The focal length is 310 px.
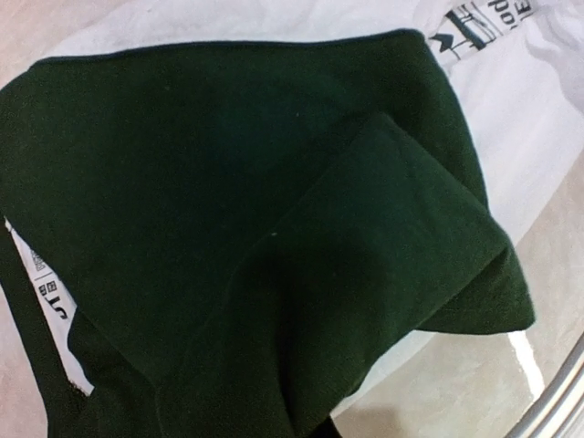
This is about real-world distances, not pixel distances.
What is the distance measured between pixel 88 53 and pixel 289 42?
10.4 centimetres

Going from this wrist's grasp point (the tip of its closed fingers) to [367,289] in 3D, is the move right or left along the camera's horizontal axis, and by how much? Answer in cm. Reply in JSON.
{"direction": "right", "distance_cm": 2.7}

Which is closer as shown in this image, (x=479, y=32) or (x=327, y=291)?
(x=327, y=291)

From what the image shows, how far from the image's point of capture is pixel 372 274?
0.344 feet

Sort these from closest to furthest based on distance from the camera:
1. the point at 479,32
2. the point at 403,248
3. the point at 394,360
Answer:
the point at 403,248 < the point at 394,360 < the point at 479,32

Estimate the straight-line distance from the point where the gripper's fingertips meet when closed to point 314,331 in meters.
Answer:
0.017

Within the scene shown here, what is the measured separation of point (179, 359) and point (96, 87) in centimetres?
13.3

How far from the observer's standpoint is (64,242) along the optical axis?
0.390ft

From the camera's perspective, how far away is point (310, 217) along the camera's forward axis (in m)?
0.121

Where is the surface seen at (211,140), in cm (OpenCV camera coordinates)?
(-3.5, -3.3, 13.3)

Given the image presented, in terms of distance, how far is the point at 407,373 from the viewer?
133 millimetres

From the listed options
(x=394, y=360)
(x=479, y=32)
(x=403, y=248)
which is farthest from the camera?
(x=479, y=32)

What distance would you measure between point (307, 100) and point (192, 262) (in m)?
0.089

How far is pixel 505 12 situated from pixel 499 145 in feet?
0.508

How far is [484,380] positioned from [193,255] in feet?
0.559

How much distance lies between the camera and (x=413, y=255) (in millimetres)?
104

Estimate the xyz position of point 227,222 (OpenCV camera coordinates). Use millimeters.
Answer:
(-26, 3, 127)

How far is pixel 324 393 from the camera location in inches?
3.39

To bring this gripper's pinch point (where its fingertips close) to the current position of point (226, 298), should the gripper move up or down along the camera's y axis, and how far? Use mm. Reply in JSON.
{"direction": "up", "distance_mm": 19}

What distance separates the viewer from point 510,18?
184 millimetres

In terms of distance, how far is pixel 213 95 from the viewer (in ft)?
0.443

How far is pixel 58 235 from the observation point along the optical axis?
0.390ft

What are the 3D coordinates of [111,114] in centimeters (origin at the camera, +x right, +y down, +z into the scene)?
(-8.5, -4.7, 12.6)

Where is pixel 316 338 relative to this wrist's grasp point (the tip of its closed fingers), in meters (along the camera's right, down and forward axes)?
(0.009, -0.011, 0.006)

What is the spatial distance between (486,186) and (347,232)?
0.088 metres

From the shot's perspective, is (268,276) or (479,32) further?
(479,32)

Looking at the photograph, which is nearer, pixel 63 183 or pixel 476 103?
pixel 63 183
